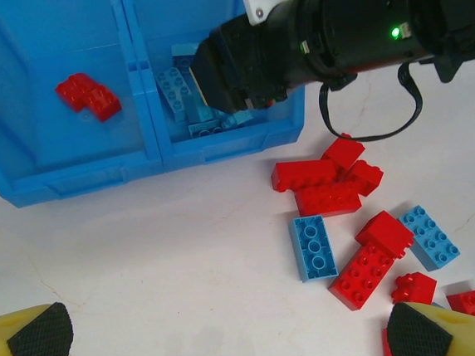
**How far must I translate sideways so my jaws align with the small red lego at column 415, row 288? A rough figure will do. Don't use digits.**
Eighteen centimetres to the right.

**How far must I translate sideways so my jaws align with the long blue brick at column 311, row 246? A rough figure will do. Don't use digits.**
Nine centimetres to the right.

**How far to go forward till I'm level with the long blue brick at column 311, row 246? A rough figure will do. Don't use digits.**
Twenty-one centimetres.

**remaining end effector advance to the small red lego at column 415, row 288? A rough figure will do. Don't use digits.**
Seventeen centimetres.

